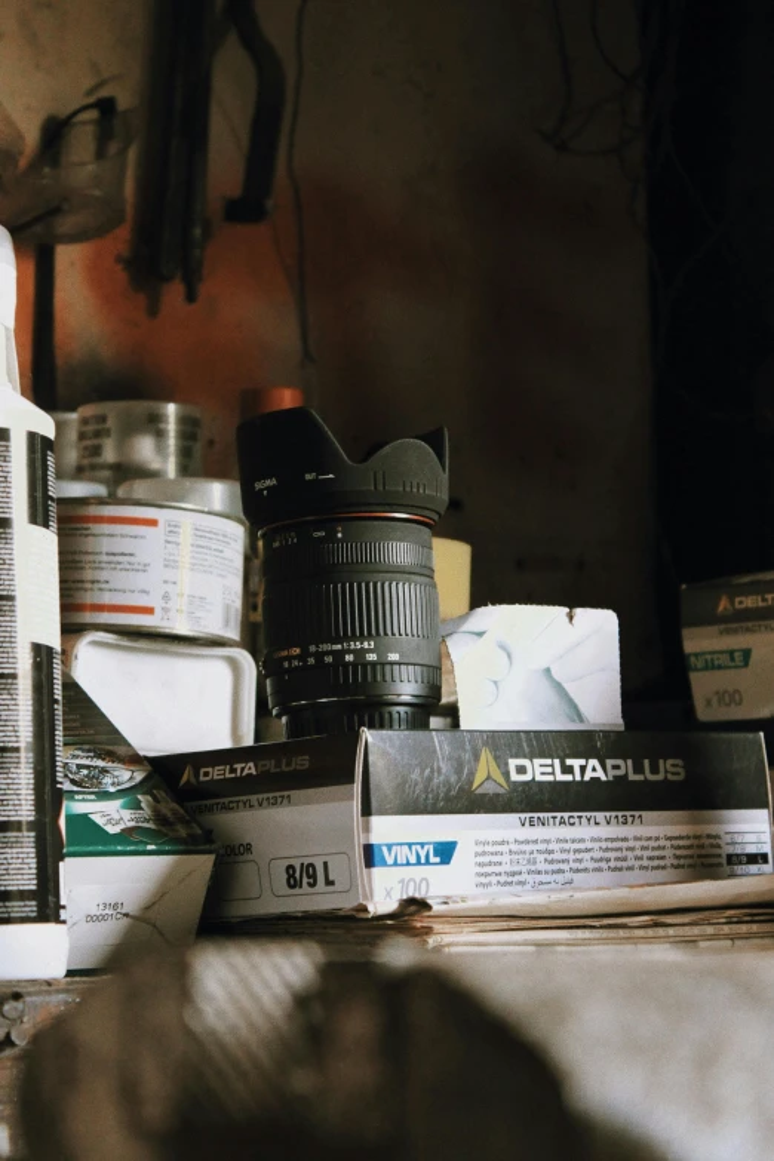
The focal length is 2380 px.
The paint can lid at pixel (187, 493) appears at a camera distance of 1093 millimeters.
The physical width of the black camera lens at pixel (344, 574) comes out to 68 millimeters.
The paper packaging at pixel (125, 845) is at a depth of 902 millimeters.
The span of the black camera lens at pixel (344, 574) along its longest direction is 129 millimeters.
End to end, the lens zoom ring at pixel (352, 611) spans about 69 millimeters.
